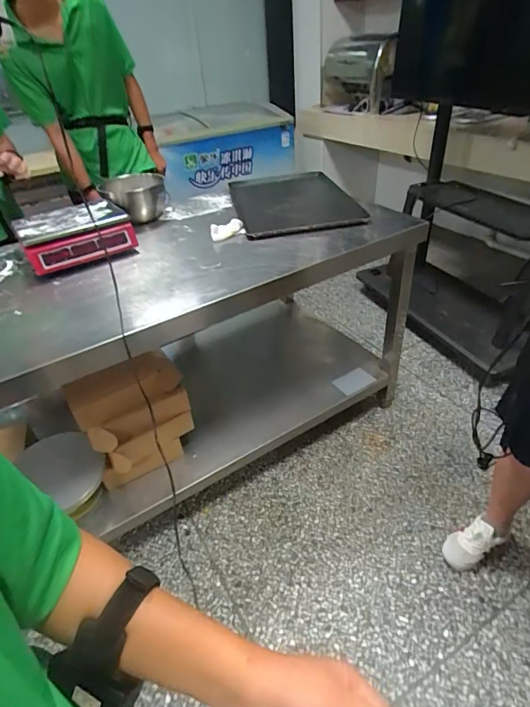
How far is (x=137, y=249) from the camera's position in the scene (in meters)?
1.306

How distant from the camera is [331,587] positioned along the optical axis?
47.74 inches

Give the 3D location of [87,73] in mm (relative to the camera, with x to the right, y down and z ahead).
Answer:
(-680, -1075, 1612)

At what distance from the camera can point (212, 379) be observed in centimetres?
189.9

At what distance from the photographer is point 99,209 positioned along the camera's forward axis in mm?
1324

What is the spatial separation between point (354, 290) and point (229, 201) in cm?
114.8

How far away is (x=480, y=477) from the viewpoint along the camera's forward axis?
1.449m

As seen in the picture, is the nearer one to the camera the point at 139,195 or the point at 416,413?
the point at 139,195

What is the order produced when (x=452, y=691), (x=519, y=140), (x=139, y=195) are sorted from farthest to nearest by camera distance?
(x=519, y=140) > (x=139, y=195) > (x=452, y=691)

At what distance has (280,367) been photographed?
1859 mm

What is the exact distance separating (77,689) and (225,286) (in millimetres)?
857

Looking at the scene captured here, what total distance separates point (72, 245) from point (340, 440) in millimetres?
1142

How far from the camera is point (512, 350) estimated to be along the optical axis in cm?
173.3

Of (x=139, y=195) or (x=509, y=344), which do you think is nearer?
(x=139, y=195)

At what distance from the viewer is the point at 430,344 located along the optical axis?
6.726ft

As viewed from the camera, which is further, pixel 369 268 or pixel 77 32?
pixel 369 268

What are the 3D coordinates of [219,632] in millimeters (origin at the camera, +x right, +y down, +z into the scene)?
(-33, 204, 307)

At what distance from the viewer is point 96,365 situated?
0.999 metres

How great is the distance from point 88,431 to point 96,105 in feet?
4.342

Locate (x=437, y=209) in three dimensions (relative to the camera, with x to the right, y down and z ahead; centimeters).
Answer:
(81.5, -67.8, 198.6)

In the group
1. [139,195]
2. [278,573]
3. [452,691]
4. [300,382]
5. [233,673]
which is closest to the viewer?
[233,673]

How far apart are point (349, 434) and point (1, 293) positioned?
126.2 cm

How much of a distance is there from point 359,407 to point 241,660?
4.928 feet
